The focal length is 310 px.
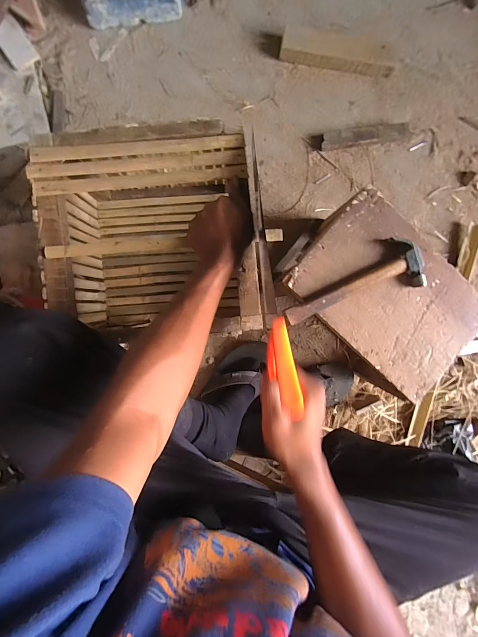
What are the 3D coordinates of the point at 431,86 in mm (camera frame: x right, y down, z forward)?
(463, -558, 738)

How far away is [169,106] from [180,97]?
0.108 ft

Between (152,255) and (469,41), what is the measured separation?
36.27 inches

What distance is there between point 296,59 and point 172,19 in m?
0.29

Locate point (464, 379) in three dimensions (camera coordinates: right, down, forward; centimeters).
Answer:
(56.9, 15.4, 77.7)

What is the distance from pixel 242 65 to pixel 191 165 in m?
0.46

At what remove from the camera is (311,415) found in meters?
0.32

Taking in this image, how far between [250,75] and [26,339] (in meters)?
0.76

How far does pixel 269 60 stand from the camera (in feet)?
2.37

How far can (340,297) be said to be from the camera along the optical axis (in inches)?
19.88

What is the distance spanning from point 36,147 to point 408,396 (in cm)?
70.6

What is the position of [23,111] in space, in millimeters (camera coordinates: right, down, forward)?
(-484, -466, 690)

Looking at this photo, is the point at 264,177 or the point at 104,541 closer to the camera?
the point at 104,541

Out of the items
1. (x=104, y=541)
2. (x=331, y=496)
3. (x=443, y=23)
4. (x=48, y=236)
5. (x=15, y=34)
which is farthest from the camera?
(x=443, y=23)

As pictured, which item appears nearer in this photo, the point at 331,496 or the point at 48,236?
the point at 331,496

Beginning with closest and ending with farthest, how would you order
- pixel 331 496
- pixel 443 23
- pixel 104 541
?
1. pixel 104 541
2. pixel 331 496
3. pixel 443 23

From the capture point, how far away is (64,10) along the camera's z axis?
70.5 cm

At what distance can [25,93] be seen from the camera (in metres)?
0.69

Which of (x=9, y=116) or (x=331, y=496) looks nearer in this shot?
(x=331, y=496)

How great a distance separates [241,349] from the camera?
2.387 feet

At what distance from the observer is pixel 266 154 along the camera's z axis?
28.49 inches

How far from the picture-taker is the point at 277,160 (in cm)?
72.9

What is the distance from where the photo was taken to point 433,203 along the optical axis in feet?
2.44
